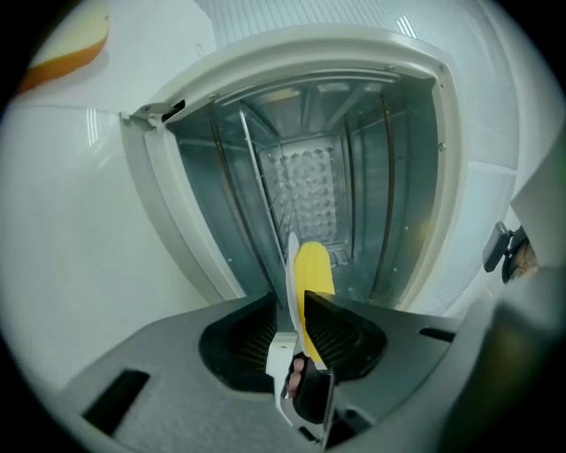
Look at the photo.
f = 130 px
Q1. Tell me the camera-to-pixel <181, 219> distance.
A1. Roughly 0.098 meters.

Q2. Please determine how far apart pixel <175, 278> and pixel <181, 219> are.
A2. Roughly 0.056 meters.

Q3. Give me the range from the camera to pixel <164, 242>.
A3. Roughly 0.094 meters.

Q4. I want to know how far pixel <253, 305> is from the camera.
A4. Roughly 0.073 meters.

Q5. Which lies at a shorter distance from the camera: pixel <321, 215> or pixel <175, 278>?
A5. Pixel <175, 278>.

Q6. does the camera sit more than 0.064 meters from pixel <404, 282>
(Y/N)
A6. Y.

